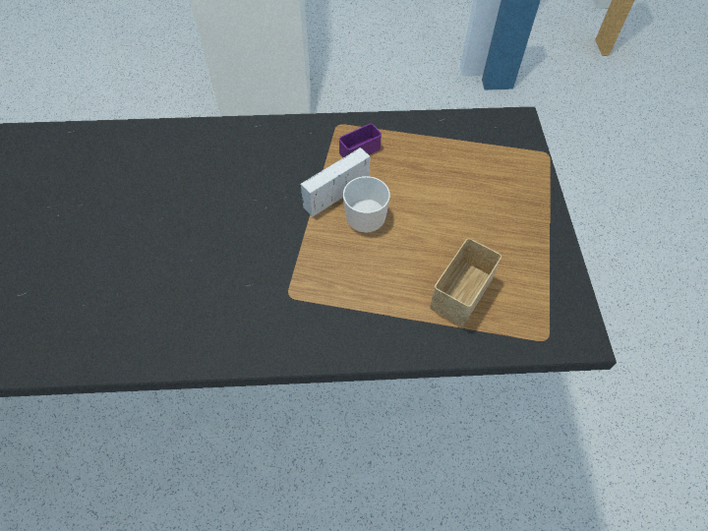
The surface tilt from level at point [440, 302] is 90°.
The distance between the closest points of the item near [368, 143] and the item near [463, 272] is 27 cm.
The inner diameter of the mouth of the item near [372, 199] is 7 cm.
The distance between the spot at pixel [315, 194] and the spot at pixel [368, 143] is 16 cm.
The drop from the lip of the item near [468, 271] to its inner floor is 6 cm.
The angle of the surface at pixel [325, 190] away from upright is 1°.
